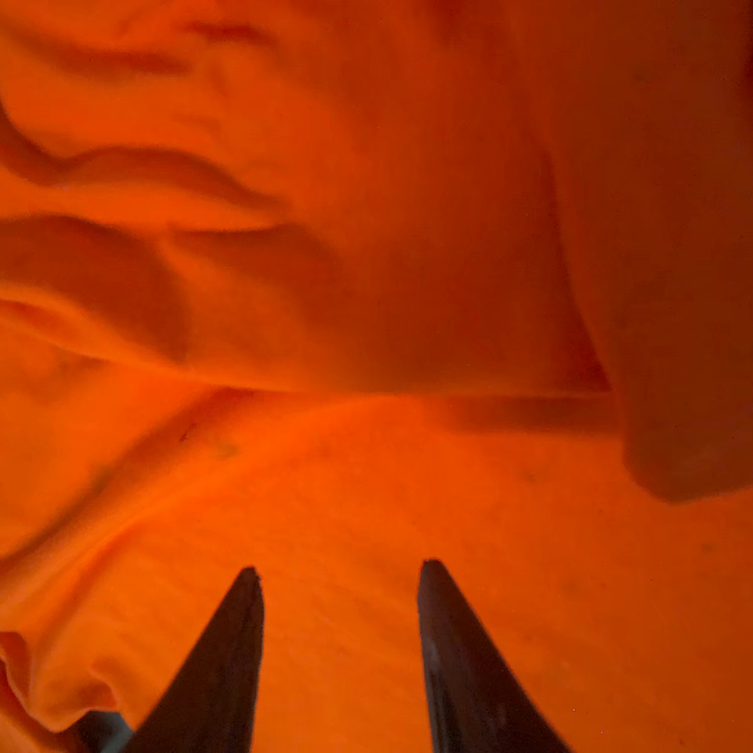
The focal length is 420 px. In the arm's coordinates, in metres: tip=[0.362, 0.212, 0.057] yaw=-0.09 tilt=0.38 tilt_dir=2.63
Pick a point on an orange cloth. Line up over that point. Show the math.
Orange cloth: pixel (105, 236)
Where the gripper would land: (371, 485)
Offset right in the picture ≈ -0.085 m
Offset up in the picture ≈ 0.069 m
Picture right, in the arm's axes = (cos(yaw), sin(yaw)) = (cos(-0.09), sin(-0.09)) = (0.996, -0.090)
Picture up, in the arm's axes = (-sin(yaw), cos(yaw)) = (0.090, 0.996)
Move = offset right × picture right + offset up × picture up = -0.085 × (0.996, -0.090) + 0.069 × (0.090, 0.996) = (-0.078, 0.076) m
Goal = tip + move = (0.362, 0.212) + (-0.078, 0.076) = (0.284, 0.288) m
Distance to move = √((-0.078)² + 0.076²) = 0.109 m
Lined up before the move (within 0.02 m)? 0.109 ≥ 0.02, so no
